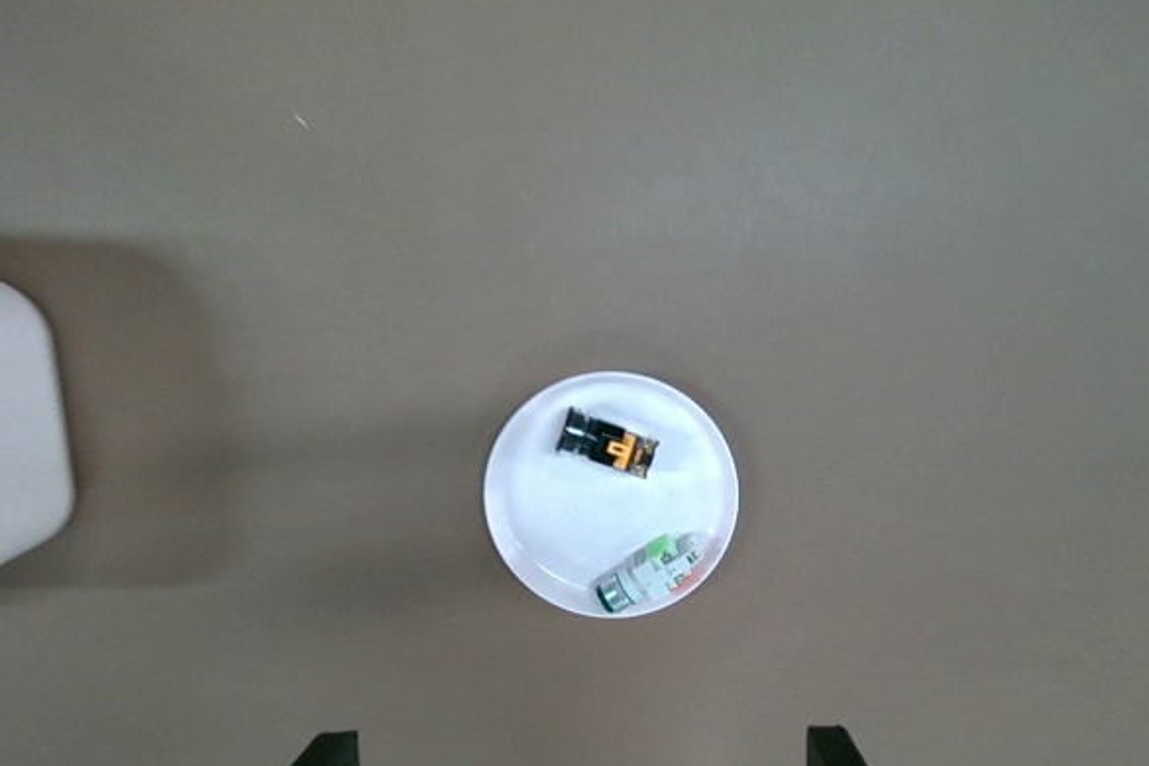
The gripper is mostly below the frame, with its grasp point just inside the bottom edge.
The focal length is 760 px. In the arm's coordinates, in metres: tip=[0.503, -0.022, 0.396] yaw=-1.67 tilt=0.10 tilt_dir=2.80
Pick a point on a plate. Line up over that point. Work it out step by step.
Plate: pixel (564, 517)
Where the gripper would land: (624, 439)
Gap right in the image ≈ -0.047 m
Gap up in the image ≈ -0.065 m
Image right, in the arm's axes = (cos(yaw), sin(yaw)) = (cos(-1.67), sin(-1.67)) = (-0.099, -0.995)
Image up, in the arm's axes = (-sin(yaw), cos(yaw)) = (0.995, -0.099)
Move = gap right × image right + gap up × image up = -0.047 × (-0.099, -0.995) + (-0.065) × (0.995, -0.099) = (-0.060, 0.053) m
Target = tip + move = (0.503, -0.022) + (-0.060, 0.053) = (0.443, 0.031) m
Distance to move = √((-0.060)² + 0.053²) = 0.080 m
Lined up before moving (within 0.02 m)? 0.080 ≥ 0.02, so no
